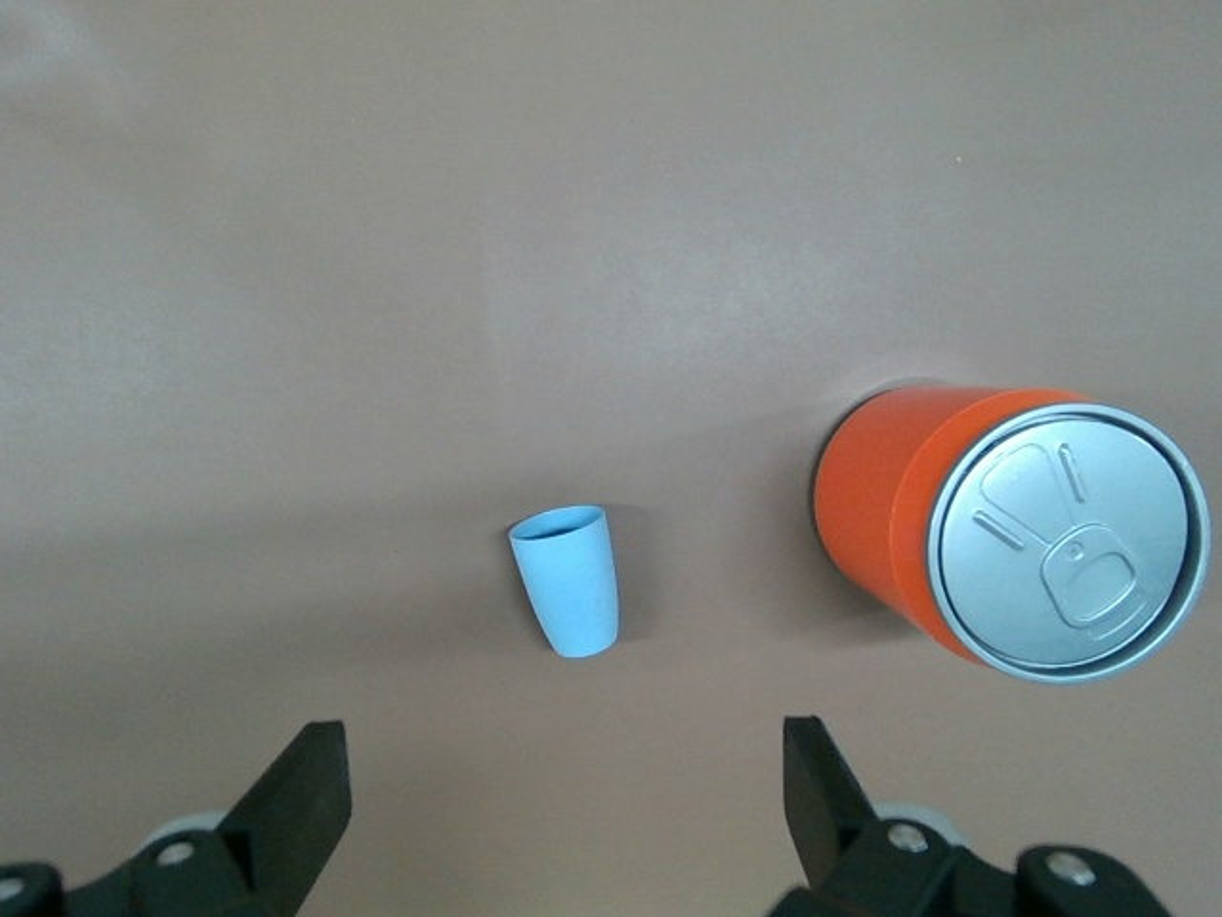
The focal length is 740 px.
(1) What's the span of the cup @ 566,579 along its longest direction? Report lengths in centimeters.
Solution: That's around 12.1 cm.
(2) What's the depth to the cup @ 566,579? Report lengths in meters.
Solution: Somewhere near 0.562 m.
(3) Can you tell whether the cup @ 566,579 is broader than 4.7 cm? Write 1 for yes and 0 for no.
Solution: 1
